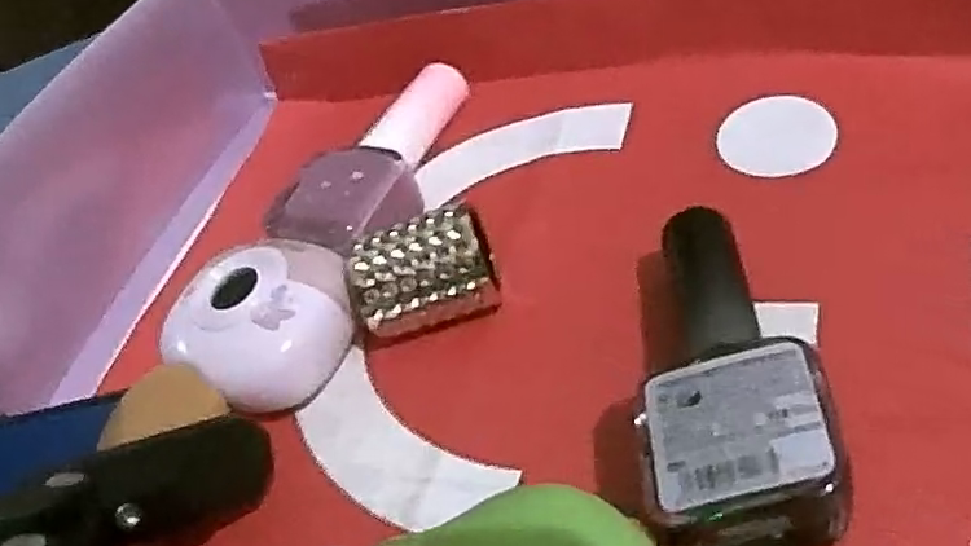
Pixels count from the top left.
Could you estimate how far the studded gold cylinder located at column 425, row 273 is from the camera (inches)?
6.8
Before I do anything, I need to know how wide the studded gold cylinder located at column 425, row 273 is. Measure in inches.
1.3
